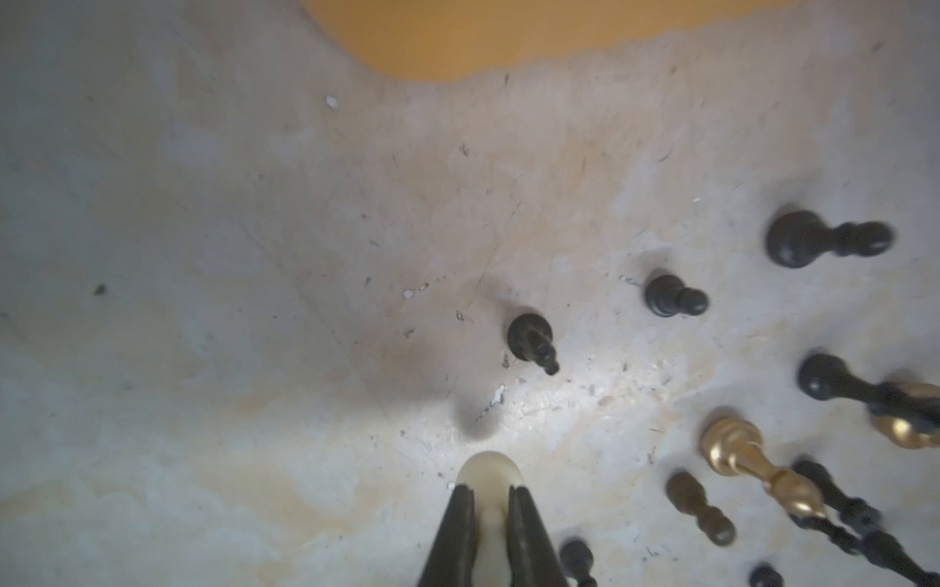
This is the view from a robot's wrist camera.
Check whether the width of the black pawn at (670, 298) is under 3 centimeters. yes
